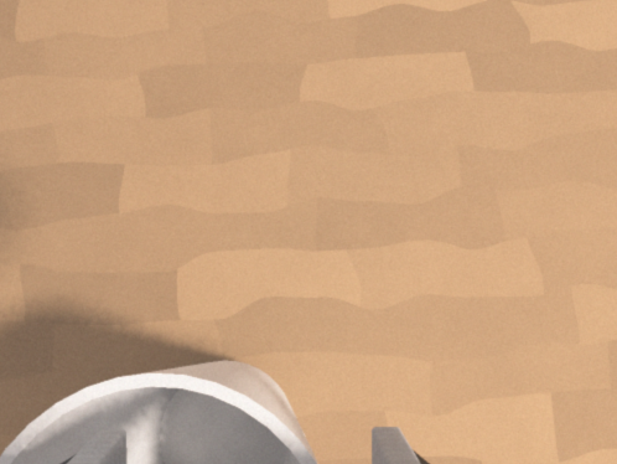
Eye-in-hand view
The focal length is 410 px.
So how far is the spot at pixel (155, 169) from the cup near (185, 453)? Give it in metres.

0.128 m

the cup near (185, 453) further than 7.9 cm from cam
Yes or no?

yes

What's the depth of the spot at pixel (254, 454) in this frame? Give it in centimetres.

17.3 cm

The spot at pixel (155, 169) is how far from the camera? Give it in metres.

0.193 m

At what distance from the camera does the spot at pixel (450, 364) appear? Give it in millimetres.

185 mm

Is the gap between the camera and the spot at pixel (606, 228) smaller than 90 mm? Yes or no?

no

